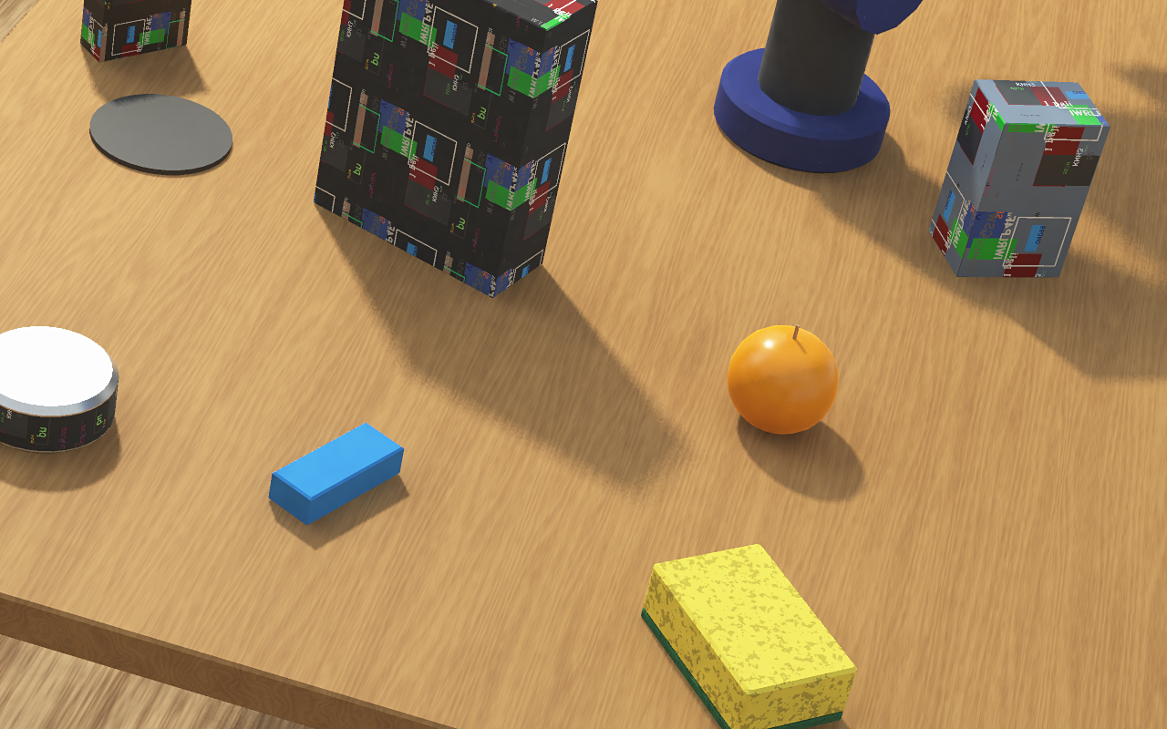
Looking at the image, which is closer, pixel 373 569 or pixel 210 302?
pixel 373 569

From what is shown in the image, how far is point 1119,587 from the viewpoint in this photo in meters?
1.706

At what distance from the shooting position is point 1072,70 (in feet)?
7.361

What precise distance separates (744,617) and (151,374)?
0.403 meters

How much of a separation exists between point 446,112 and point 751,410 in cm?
27.4

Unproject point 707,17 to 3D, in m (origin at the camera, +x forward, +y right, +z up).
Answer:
(2.203, 0.098, 0.273)

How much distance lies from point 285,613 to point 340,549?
66 millimetres

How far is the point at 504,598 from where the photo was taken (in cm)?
159.3

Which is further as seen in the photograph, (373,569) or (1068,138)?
(1068,138)

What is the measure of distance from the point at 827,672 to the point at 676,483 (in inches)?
8.50

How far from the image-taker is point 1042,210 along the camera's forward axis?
1.941 m

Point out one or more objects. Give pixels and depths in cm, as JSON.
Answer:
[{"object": "coaster", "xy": [160, 134], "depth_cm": 191.3}, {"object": "box", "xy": [454, 128], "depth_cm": 179.0}]

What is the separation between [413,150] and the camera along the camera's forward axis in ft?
5.961

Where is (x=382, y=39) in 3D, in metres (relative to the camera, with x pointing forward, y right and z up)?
(1.792, -0.129, 0.208)

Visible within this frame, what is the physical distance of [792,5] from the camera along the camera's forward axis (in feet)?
6.566

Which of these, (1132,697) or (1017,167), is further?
(1017,167)

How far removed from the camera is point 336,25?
6.840ft

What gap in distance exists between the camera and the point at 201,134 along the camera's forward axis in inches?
75.66
